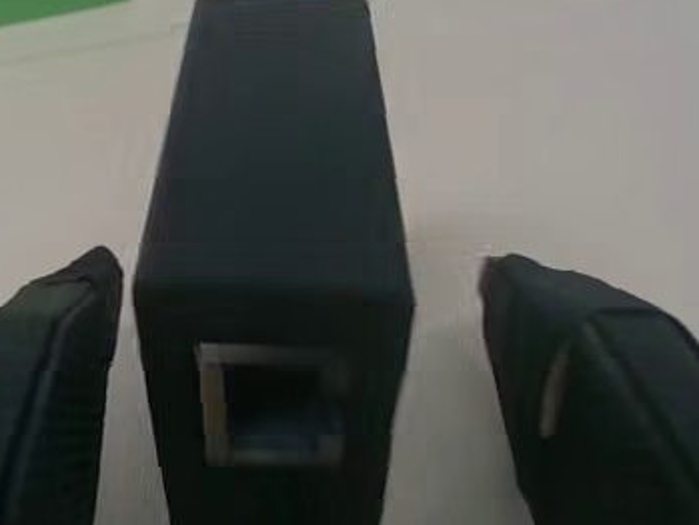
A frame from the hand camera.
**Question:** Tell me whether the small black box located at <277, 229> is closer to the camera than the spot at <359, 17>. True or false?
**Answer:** True.

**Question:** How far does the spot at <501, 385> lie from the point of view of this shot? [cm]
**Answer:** 9.8

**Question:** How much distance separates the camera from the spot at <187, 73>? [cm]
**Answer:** 9.0

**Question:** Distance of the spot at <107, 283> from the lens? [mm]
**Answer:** 98

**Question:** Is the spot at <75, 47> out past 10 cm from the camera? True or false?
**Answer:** True.

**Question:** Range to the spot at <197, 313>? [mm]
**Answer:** 67

